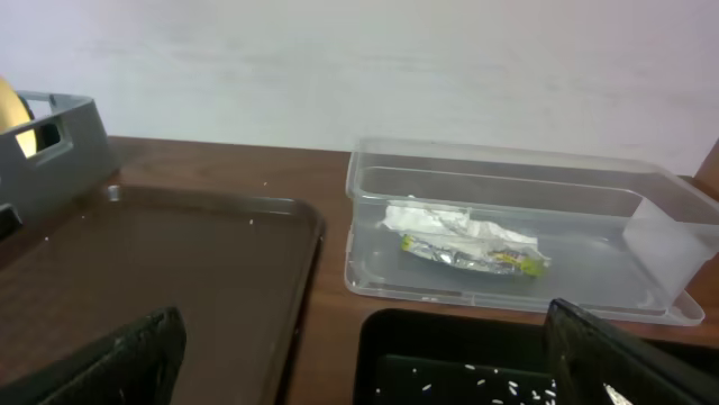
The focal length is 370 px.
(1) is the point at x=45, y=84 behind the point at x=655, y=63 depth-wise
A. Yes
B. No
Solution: A. Yes
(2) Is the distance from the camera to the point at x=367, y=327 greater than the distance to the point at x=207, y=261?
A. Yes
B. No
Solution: B. No
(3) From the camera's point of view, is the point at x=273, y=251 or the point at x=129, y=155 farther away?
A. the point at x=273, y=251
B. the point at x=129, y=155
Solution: B. the point at x=129, y=155
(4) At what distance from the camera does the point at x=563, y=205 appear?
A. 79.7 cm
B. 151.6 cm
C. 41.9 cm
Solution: C. 41.9 cm
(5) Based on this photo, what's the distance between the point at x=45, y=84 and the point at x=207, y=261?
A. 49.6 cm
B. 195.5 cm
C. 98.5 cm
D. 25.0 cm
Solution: A. 49.6 cm
